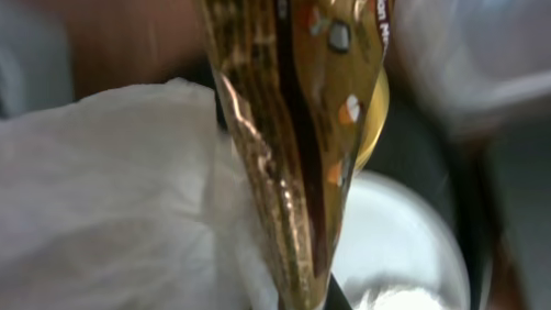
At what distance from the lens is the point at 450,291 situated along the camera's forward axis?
27.5cm

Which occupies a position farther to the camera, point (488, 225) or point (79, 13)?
point (79, 13)

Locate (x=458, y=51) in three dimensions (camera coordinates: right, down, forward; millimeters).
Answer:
(157, -89, 291)

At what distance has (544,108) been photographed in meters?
0.27

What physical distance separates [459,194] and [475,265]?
0.06m

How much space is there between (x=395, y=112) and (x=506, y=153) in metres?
0.09

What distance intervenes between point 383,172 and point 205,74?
0.627 feet

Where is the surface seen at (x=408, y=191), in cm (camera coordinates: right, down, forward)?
(11.1, 3.1, 29.1)

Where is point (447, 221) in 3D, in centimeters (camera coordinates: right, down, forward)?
(13.9, 5.4, 28.2)

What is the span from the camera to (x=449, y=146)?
27.6 centimetres

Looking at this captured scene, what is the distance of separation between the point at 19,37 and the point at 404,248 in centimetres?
40.5

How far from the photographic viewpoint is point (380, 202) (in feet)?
0.97

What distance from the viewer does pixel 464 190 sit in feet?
0.89

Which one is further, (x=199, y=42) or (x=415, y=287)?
(x=199, y=42)

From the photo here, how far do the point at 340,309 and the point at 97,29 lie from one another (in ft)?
1.40

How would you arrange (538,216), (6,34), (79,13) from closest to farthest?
(538,216), (6,34), (79,13)

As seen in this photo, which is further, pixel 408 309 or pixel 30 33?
pixel 30 33

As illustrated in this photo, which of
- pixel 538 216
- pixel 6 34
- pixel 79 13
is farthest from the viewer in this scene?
pixel 79 13

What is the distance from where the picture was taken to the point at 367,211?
0.30m

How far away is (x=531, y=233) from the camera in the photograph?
0.27 metres

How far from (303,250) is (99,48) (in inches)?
15.81

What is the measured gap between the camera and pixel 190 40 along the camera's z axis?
1.200 ft

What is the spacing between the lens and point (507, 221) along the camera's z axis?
0.891ft
